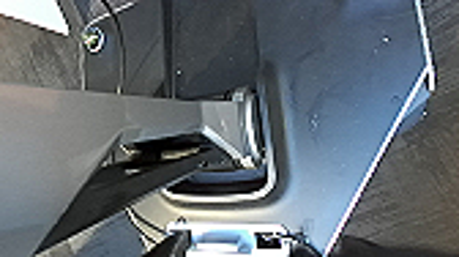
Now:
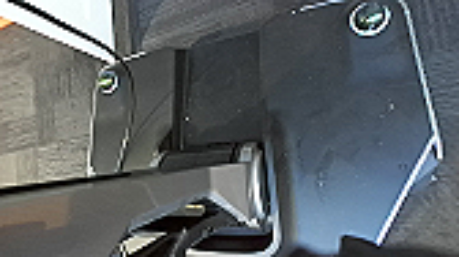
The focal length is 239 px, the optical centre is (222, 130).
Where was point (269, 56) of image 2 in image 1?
out of view
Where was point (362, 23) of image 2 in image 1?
out of view
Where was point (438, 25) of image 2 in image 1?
out of view
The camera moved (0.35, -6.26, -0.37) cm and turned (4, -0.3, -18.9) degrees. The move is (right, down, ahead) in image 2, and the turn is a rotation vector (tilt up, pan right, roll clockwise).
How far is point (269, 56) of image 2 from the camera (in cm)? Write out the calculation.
Match in image 1: out of view, so can't triangulate
Depth ≈ 43.7 cm
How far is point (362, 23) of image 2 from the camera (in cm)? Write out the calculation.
Match in image 1: out of view, so can't triangulate
Depth ≈ 37.5 cm
